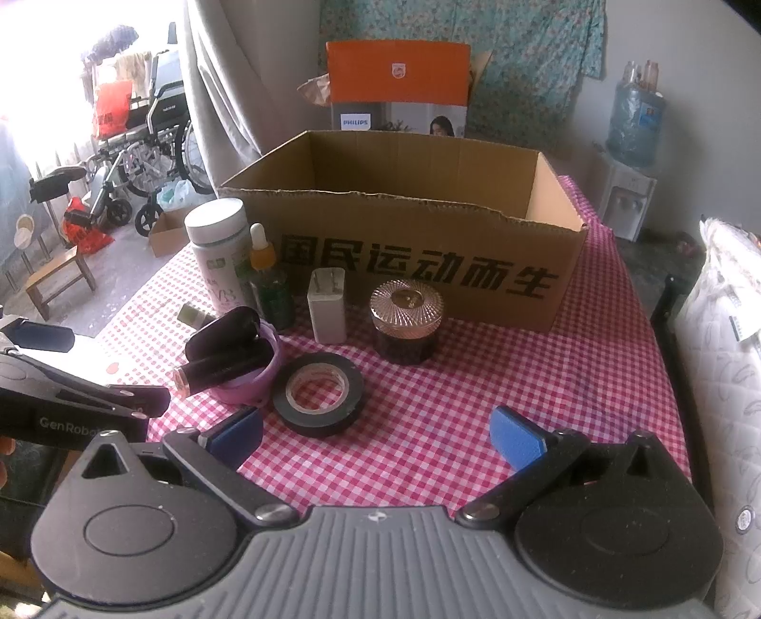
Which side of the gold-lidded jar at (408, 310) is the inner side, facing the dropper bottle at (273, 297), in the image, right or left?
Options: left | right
left
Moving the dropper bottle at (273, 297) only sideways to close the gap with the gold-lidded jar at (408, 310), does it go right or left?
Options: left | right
right
